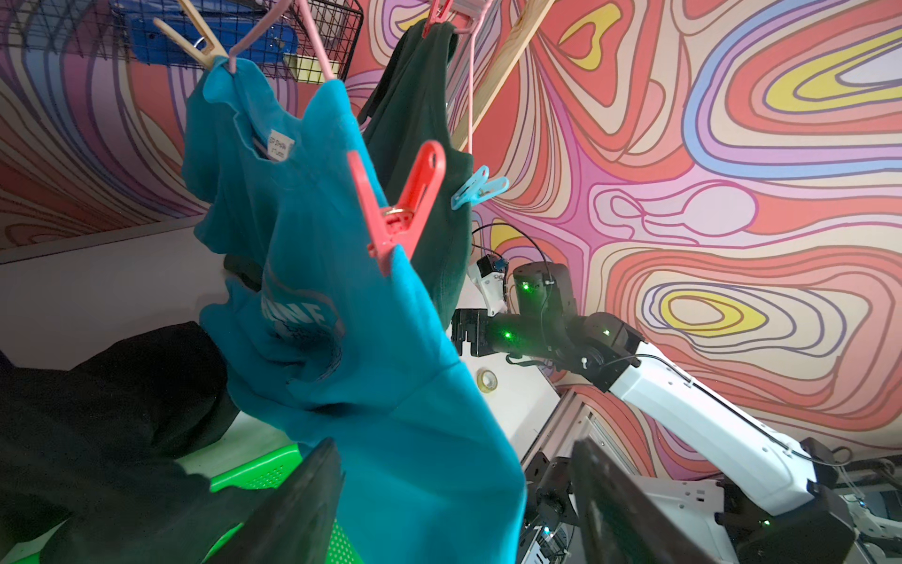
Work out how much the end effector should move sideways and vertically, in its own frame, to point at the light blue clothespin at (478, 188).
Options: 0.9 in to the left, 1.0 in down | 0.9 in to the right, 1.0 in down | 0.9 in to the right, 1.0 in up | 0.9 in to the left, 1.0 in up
0.9 in to the right, 1.0 in up
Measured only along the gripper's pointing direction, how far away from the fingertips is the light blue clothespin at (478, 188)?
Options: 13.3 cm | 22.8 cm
22.8 cm
